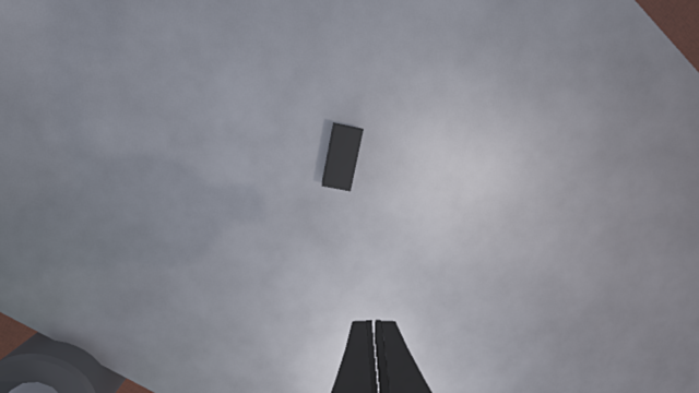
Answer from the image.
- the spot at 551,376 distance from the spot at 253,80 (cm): 38.8
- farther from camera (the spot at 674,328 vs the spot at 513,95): spot at 674,328
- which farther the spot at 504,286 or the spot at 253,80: spot at 504,286
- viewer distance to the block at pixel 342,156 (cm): 25.6
